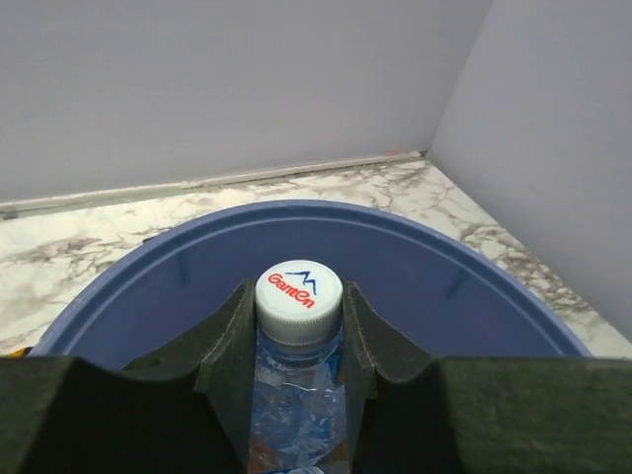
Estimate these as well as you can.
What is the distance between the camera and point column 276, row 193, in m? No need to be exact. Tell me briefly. About 0.68 metres from the camera.
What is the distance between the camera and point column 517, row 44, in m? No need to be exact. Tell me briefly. About 0.68 metres from the camera.
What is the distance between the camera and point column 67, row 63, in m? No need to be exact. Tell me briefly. About 0.48 metres from the camera.
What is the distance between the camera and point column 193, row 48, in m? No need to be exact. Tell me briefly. About 0.53 metres from the camera.
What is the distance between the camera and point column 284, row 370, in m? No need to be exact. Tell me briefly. About 0.14 metres from the camera.
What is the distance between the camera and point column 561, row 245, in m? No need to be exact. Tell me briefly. About 0.69 metres from the camera.
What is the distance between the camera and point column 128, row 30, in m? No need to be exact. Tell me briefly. Roughly 0.48 metres from the viewpoint.
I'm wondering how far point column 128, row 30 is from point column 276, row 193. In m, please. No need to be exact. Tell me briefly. Just about 0.32 metres.
